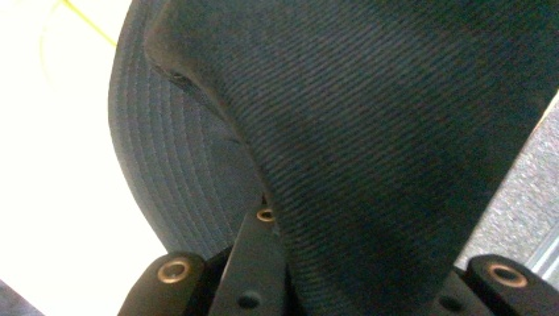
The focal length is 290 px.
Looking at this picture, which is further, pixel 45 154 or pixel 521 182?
pixel 521 182

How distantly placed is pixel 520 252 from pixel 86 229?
1.27 meters

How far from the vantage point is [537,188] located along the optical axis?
100.5 centimetres

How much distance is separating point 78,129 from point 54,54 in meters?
0.08

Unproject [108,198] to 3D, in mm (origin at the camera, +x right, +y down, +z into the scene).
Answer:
(-174, 41, 291)

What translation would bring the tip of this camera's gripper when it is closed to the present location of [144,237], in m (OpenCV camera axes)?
(-0.146, 0.075, 0.178)

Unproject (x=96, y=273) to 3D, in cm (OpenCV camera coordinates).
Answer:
(-18.3, 11.6, 28.6)

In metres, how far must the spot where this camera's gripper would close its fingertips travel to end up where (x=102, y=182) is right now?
0.26

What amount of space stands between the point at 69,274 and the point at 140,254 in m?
0.07

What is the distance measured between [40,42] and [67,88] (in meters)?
0.06

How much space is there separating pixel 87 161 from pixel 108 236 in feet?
0.26

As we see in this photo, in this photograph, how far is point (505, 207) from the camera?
0.99 m

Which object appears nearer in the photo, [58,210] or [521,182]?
[58,210]

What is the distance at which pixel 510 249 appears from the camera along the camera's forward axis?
98.3 centimetres

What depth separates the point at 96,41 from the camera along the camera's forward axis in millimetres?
300

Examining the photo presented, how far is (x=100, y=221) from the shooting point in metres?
0.29

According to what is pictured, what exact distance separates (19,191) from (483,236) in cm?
121.6

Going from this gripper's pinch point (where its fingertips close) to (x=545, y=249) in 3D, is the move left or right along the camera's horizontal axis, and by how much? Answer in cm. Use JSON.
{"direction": "right", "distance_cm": 91.1}

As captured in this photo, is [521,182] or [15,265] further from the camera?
[521,182]

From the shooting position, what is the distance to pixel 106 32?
0.30 meters

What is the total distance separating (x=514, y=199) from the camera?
999mm

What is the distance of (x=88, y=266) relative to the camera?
28.6cm

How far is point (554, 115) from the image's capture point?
102.2 centimetres

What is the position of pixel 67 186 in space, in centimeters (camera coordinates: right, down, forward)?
(-21.5, 2.9, 29.0)

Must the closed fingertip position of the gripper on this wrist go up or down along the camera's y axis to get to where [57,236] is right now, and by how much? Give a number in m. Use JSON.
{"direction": "down", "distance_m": 0.073}
